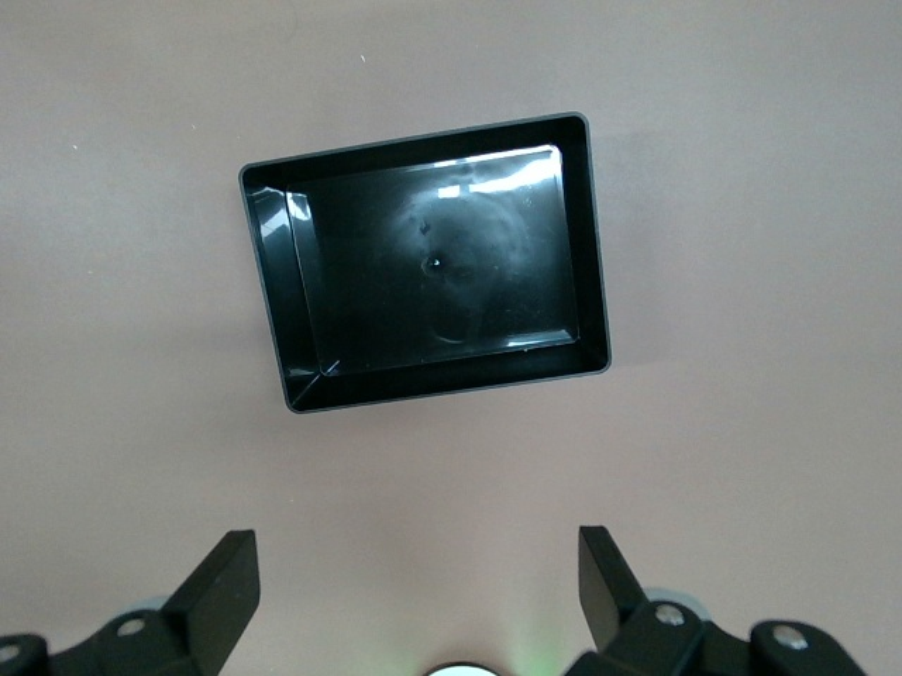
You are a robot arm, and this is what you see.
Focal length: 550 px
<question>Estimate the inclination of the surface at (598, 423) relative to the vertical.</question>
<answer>90°.</answer>
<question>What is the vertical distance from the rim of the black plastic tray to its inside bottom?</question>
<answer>87 millimeters.</answer>
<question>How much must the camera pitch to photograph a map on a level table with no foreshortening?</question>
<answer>12°.</answer>
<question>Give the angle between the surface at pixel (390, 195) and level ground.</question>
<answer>1°.</answer>
